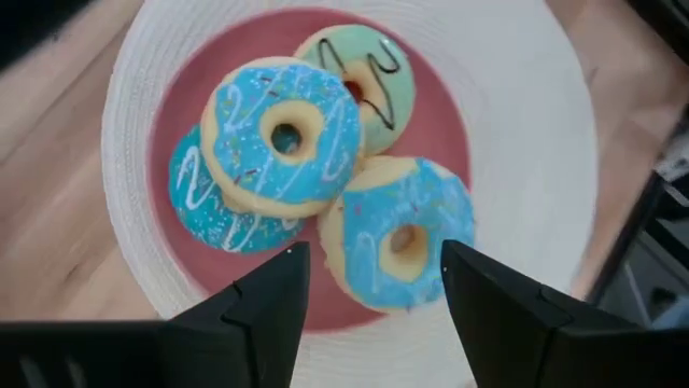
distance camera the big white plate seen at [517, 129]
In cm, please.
28.0 centimetres
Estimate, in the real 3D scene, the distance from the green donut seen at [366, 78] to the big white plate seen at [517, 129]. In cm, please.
14.5 centimetres
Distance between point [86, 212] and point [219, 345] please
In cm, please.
21.3 centimetres
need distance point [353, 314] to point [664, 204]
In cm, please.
31.2 centimetres
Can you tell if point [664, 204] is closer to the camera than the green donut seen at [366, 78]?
nope
